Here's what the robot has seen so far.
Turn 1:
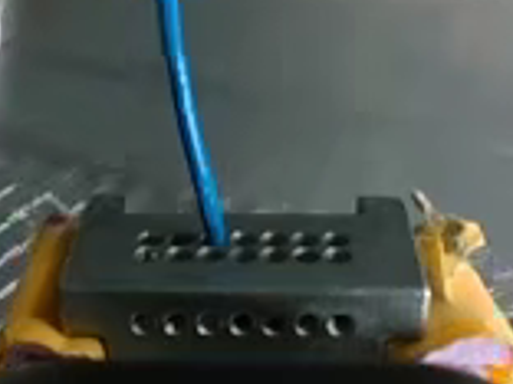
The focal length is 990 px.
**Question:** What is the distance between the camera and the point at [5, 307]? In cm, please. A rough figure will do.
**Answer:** 53 centimeters

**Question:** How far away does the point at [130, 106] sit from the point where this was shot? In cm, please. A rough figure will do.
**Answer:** 49 centimeters

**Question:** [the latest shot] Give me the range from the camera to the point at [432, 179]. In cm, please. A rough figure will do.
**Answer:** 47 centimeters

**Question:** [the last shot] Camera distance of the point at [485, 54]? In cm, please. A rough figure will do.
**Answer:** 45 centimeters

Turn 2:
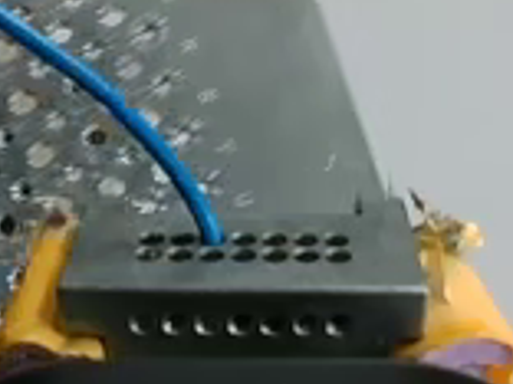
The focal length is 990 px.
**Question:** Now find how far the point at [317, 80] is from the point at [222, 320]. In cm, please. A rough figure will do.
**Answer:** 28 centimeters

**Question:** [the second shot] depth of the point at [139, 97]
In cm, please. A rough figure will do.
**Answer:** 37 centimeters

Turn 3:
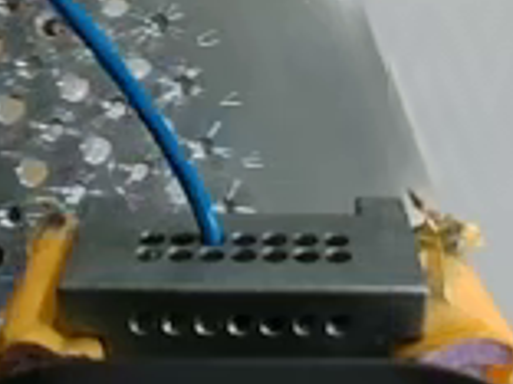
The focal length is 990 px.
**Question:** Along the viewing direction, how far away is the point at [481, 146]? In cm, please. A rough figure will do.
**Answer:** 34 centimeters

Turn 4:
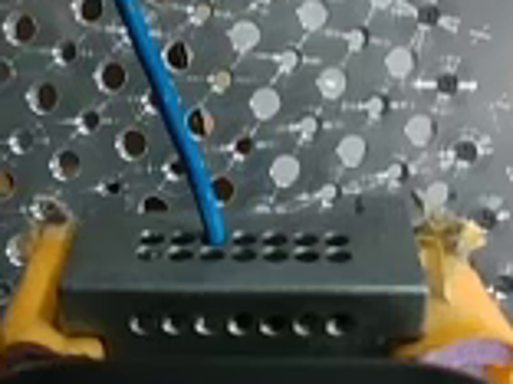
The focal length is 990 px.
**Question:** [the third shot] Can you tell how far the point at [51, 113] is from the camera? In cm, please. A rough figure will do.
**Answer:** 31 centimeters

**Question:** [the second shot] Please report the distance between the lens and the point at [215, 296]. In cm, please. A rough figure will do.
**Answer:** 11 centimeters

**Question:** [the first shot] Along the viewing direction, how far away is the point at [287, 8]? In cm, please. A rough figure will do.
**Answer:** 47 centimeters

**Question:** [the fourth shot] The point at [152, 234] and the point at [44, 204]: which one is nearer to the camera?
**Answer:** The point at [152, 234]

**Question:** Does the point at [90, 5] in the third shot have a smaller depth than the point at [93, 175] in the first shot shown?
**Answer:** Yes

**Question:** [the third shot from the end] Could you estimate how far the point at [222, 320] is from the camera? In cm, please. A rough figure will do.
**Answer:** 11 centimeters

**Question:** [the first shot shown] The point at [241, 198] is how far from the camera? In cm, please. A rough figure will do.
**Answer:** 49 centimeters

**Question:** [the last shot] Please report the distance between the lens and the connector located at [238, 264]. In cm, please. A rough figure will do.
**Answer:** 12 centimeters

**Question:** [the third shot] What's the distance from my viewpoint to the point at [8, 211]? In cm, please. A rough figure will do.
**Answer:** 31 centimeters

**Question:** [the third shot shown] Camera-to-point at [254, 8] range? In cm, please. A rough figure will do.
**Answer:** 32 centimeters

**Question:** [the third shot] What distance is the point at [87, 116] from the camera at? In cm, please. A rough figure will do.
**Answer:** 32 centimeters

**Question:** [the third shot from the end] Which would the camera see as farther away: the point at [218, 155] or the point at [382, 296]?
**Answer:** The point at [218, 155]

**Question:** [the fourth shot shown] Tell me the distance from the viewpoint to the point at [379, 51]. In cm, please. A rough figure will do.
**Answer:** 30 centimeters

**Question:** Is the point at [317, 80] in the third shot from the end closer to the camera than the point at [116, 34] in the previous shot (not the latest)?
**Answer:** No

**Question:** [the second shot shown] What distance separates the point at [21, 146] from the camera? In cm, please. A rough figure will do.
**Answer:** 37 centimeters

